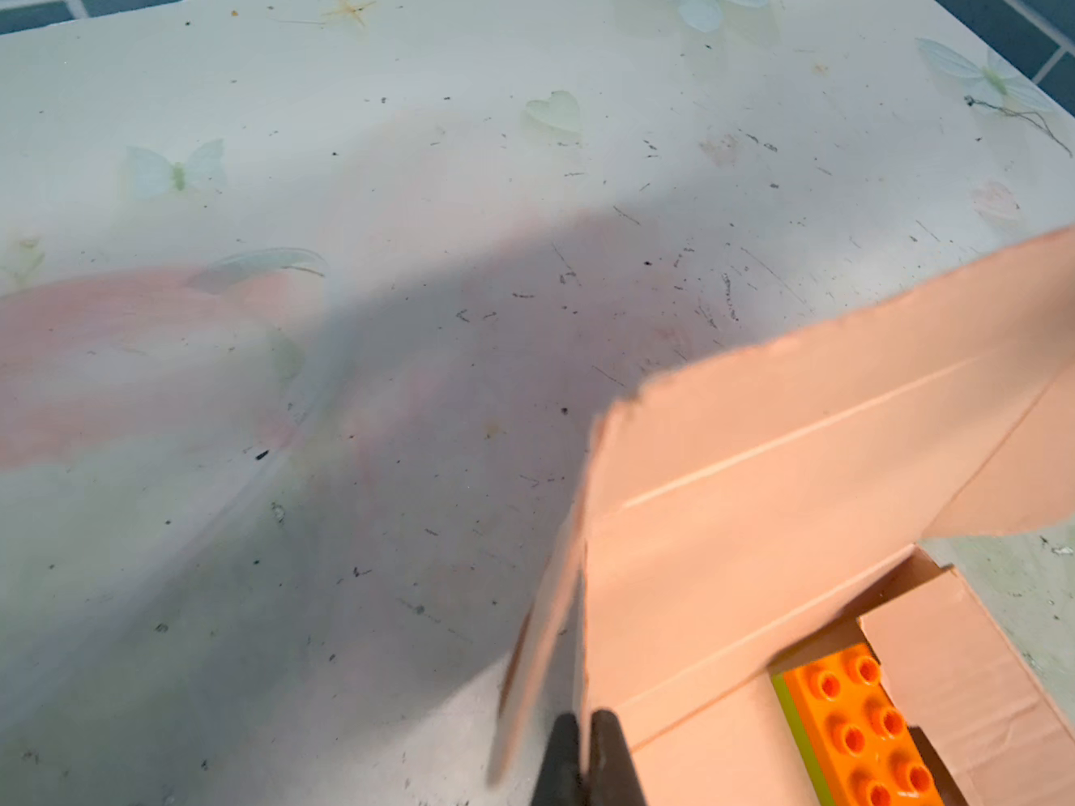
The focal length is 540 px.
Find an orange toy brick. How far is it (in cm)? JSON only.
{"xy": [880, 795], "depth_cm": 17.5}
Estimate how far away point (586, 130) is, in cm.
32.3
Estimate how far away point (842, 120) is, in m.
0.37
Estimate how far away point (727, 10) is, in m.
0.41
